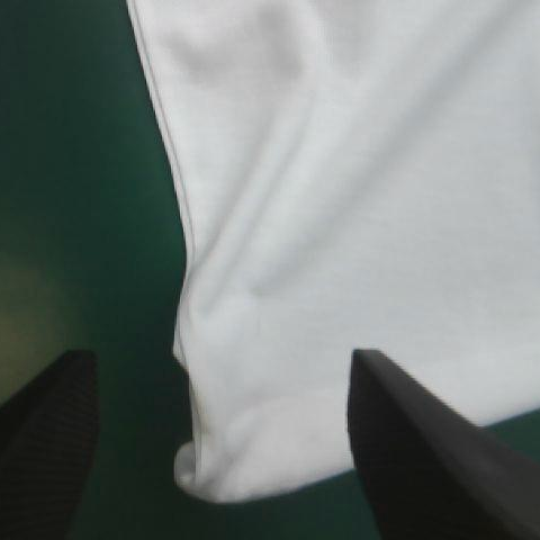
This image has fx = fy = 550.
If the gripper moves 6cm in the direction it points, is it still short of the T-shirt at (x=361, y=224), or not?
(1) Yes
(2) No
1
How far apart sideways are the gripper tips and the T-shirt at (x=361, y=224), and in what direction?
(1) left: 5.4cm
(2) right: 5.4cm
2
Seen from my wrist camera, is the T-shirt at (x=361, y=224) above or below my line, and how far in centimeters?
Up: 0.2cm
